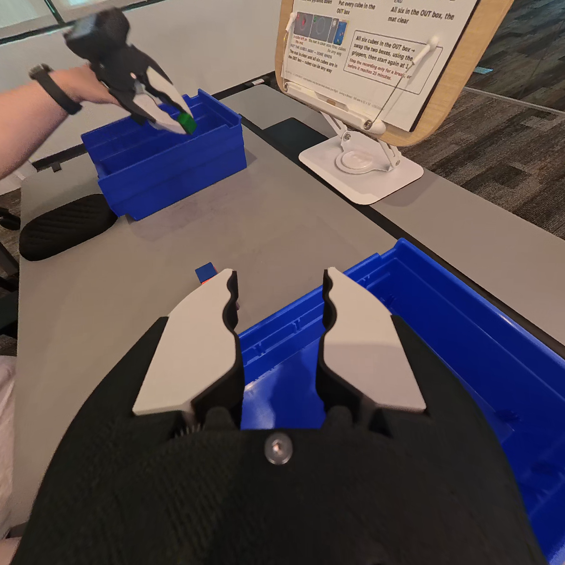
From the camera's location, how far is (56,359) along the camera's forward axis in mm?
339

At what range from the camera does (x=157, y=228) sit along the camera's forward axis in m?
0.464

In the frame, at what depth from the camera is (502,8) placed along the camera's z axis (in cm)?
21.1

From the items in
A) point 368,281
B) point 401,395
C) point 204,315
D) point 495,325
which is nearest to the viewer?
point 401,395

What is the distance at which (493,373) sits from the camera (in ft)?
0.745

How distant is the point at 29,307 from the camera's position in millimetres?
396

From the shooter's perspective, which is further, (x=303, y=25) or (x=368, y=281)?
(x=303, y=25)

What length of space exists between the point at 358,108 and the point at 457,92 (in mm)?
119

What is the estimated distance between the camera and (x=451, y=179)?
1488 millimetres

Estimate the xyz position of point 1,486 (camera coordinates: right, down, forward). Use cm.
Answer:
(-37.7, 27.3, 31.7)

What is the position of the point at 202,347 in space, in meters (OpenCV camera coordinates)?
(-0.027, 0.022, 0.079)

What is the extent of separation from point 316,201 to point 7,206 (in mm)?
2811

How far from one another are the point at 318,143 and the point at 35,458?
70.7 cm

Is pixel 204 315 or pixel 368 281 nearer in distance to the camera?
pixel 204 315

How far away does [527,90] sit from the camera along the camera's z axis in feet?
6.444

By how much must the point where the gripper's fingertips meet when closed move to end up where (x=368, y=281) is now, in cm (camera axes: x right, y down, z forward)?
(10.3, 0.5, 13.3)

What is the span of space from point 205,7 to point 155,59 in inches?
25.24

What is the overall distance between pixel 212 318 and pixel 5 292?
6.813ft

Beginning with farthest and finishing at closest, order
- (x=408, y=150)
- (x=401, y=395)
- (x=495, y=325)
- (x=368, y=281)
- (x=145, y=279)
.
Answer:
(x=408, y=150)
(x=145, y=279)
(x=368, y=281)
(x=495, y=325)
(x=401, y=395)

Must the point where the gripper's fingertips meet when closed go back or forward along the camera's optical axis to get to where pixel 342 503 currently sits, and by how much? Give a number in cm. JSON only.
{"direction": "back", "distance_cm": 10.3}

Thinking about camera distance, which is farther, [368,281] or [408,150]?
[408,150]

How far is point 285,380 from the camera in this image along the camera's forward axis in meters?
0.284

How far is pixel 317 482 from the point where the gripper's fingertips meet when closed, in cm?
11.0

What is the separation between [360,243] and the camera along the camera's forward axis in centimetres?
38.7

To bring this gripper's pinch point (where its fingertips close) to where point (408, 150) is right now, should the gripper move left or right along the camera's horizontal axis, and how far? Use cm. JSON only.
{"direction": "right", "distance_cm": 90.6}

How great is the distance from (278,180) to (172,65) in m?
2.752

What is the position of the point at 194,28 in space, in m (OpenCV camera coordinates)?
(-0.806, -2.335, 2.181)
